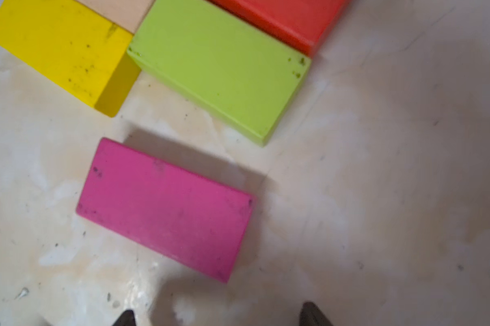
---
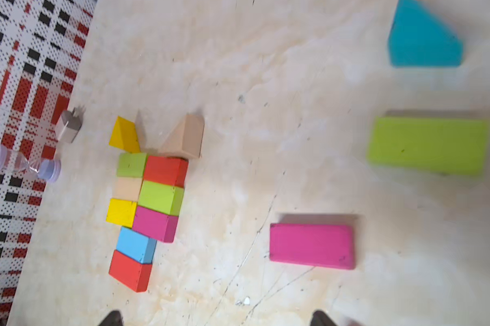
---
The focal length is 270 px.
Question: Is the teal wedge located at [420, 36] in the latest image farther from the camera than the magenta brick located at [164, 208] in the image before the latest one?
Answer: Yes

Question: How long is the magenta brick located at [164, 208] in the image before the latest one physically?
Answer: 6.0cm

